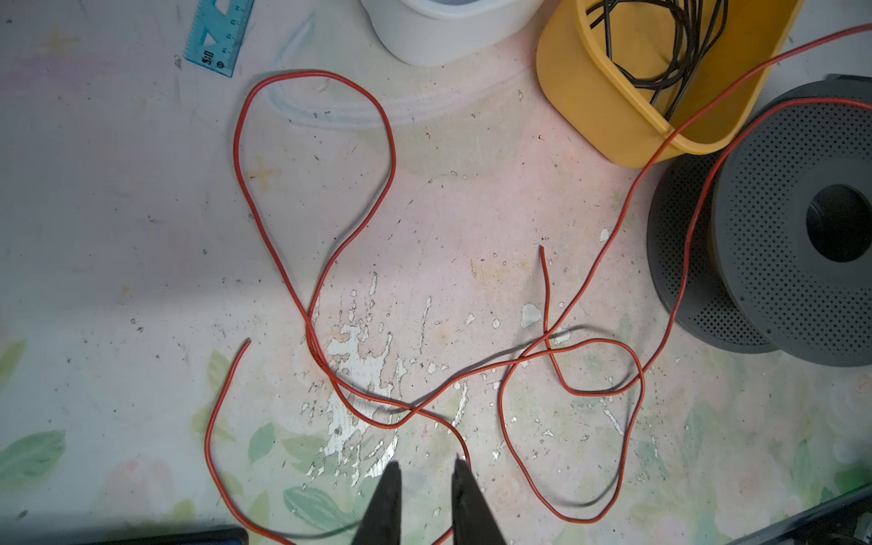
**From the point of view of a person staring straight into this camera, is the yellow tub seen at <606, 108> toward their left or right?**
left

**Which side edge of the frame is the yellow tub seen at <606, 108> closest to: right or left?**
right

